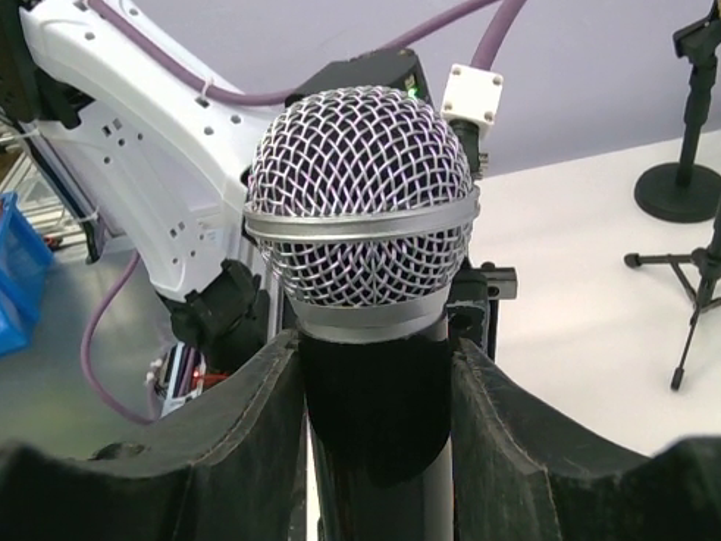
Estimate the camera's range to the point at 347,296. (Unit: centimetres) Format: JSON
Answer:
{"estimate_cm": 11.4}
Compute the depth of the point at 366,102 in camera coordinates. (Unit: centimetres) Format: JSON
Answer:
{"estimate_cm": 11.0}
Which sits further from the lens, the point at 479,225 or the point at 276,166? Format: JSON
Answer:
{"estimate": "point at 479,225"}
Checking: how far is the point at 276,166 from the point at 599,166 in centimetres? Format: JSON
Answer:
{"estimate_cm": 77.2}
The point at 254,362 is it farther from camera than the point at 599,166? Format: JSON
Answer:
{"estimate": false}
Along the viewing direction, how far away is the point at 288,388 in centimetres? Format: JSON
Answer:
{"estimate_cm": 11.2}
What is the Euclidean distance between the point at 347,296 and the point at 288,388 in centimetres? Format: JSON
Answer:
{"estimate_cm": 2.1}
